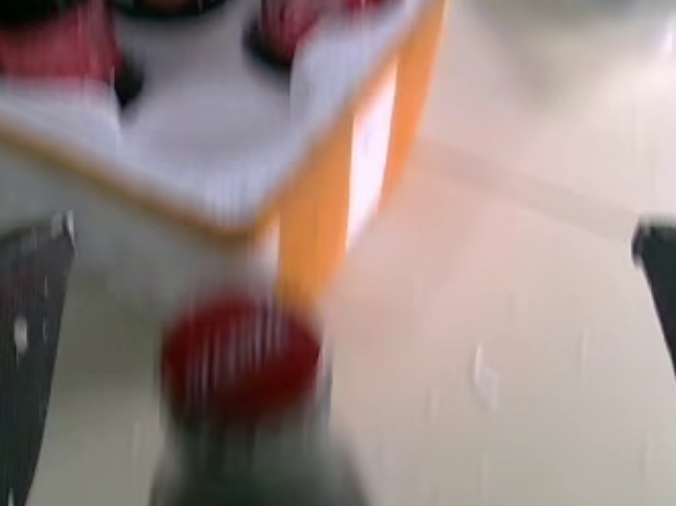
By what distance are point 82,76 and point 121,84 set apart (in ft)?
0.066

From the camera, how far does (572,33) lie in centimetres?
44.4

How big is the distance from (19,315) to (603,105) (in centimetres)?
37.5

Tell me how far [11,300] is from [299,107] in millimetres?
196

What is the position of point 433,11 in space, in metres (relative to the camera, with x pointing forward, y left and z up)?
(0.327, -0.039, 0.098)

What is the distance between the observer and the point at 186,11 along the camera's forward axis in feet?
1.089

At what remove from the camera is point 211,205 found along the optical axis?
0.238 m

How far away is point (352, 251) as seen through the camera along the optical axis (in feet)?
1.130

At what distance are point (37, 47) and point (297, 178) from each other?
4.13 inches

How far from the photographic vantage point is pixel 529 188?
1.211 feet

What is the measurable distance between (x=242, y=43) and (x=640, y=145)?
0.635 feet

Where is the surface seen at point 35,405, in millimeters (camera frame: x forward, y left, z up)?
(82, 31, -16)

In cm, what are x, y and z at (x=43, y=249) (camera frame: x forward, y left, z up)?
(8.8, 3.3, 0.0)

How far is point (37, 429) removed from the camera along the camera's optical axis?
0.271 feet

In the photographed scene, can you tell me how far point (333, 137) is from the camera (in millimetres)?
273

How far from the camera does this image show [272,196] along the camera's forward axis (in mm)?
246

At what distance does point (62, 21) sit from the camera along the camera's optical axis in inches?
10.64

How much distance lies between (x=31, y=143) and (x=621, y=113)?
0.283m
